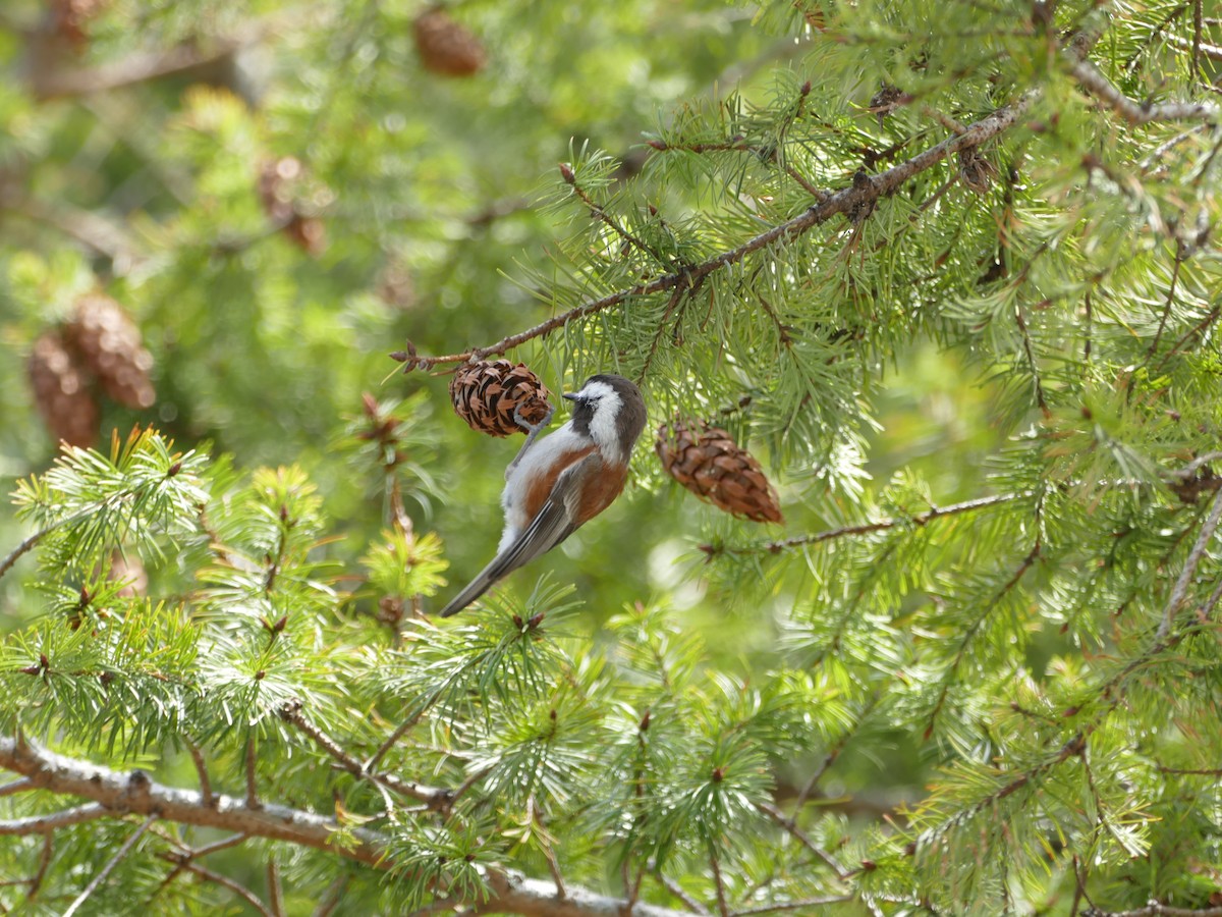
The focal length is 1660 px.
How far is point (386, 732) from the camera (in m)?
0.619
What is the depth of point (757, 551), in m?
0.669
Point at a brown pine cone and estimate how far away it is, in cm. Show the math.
Location: (717, 471)
Edge pixels: (658, 428), (782, 519)
Apparent span = √((782 − 658)² + (519 − 428)²) = 154 px
Real span ≈ 5.8 cm
Distance = focal length × real span / apparent span = 1660 × 5.8 / 154 = 62.5 cm
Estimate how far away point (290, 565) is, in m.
0.622
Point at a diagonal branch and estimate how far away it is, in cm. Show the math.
Location: (777, 234)
Edge pixels: (405, 367), (1032, 98)
Apparent span = √((1032 − 405)² + (367 − 98)²) = 682 px
Real span ≈ 22.5 cm
Distance = focal length × real span / apparent span = 1660 × 22.5 / 682 = 54.8 cm
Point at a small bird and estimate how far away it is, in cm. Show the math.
Location: (563, 476)
Edge pixels: (448, 615), (631, 385)
Apparent span = √((631 − 448)² + (615 − 385)²) = 294 px
Real span ≈ 11.2 cm
Distance = focal length × real span / apparent span = 1660 × 11.2 / 294 = 63.2 cm
